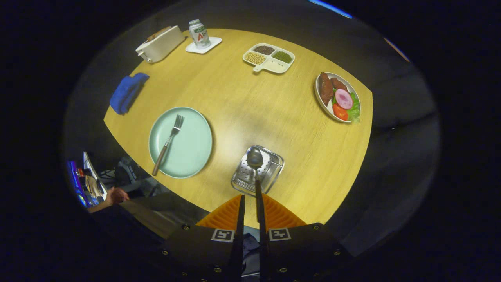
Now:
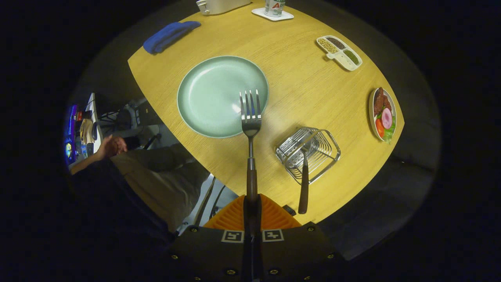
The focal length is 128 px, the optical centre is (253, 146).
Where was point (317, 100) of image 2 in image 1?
[258, 117]
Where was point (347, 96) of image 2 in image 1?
[289, 99]
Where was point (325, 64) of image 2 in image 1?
[256, 78]
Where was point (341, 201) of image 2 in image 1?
[337, 196]
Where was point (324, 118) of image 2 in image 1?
[272, 129]
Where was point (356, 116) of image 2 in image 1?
[307, 113]
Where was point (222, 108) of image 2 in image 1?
[184, 151]
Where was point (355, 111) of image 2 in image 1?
[303, 109]
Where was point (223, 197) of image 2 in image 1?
hidden
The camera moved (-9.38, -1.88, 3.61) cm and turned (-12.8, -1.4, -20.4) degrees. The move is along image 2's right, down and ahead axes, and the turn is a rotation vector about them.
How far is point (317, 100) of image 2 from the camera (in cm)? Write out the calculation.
Match in image 1: (258, 117)
Lens distortion: too large to triangulate
Depth by eye ≈ 27.3 cm
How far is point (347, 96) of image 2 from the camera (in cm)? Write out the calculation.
Match in image 1: (289, 99)
Lens distortion: too large to triangulate
Depth by eye ≈ 26.4 cm
